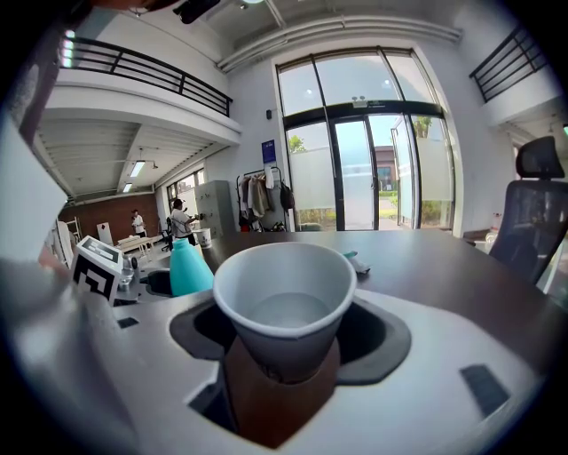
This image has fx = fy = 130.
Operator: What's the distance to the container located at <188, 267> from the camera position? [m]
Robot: approximately 0.16 meters
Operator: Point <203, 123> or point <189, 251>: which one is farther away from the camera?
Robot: point <203, 123>
